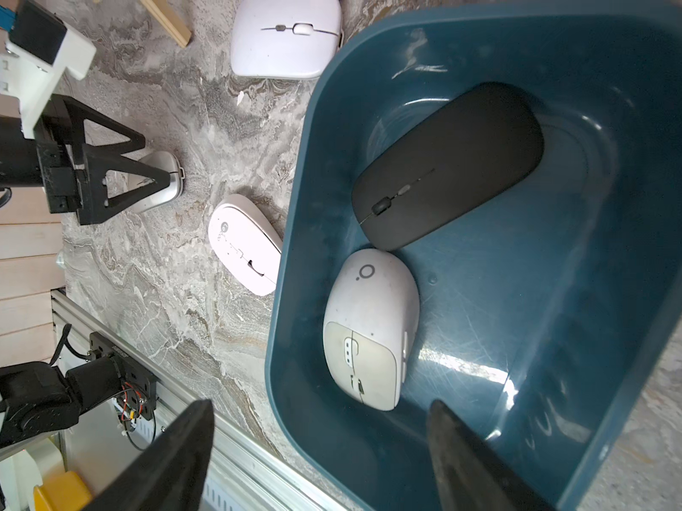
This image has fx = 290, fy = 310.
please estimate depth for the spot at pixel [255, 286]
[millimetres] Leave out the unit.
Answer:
267
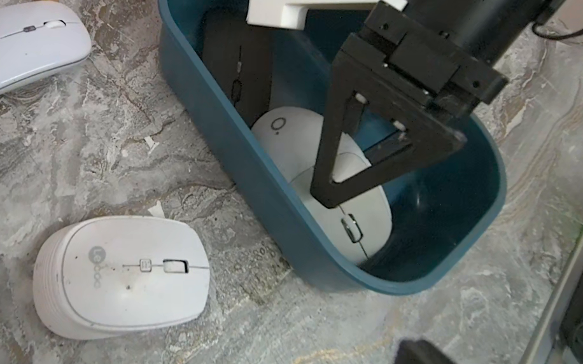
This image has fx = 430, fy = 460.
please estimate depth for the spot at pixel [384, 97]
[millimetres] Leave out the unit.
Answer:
215
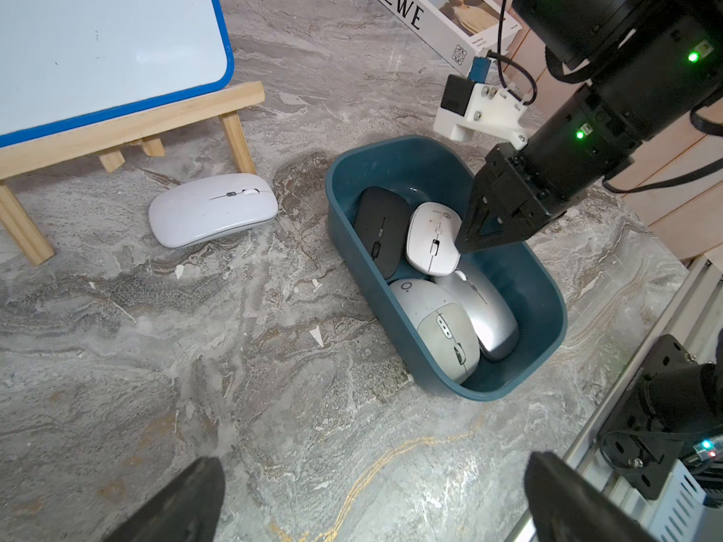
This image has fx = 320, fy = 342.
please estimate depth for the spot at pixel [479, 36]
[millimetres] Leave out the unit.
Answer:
519
